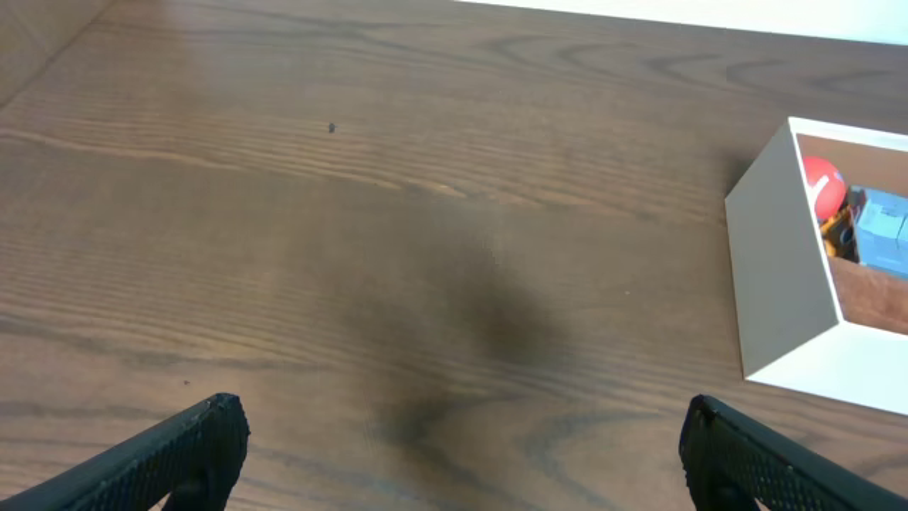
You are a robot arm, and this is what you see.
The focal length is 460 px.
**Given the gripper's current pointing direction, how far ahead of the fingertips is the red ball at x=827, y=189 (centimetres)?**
about 27.1 centimetres

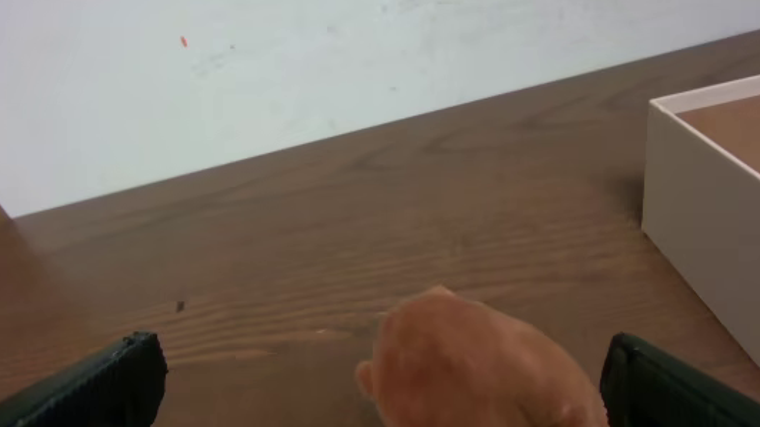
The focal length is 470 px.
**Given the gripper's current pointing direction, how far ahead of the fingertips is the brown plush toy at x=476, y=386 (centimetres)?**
about 5.8 centimetres

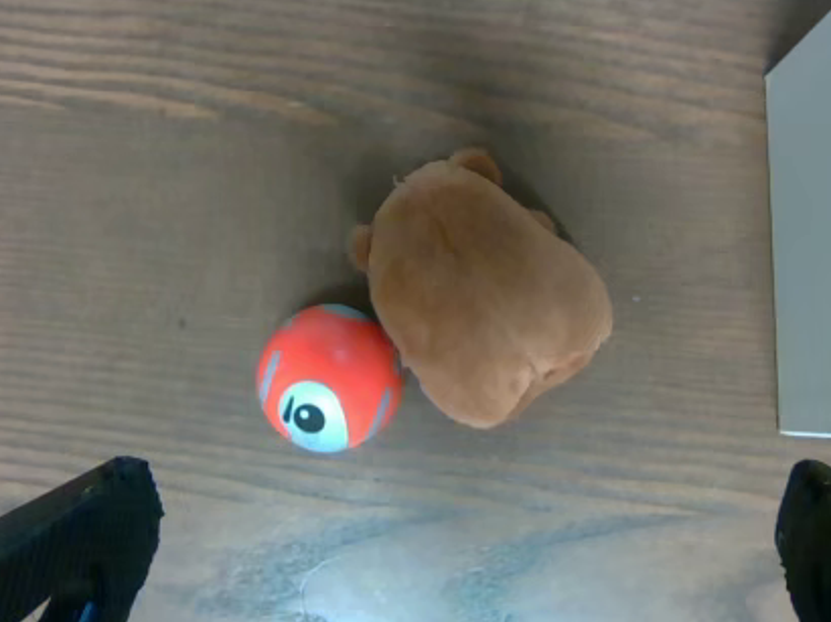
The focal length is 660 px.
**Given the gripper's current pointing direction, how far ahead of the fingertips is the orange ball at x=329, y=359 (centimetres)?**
about 13.7 centimetres

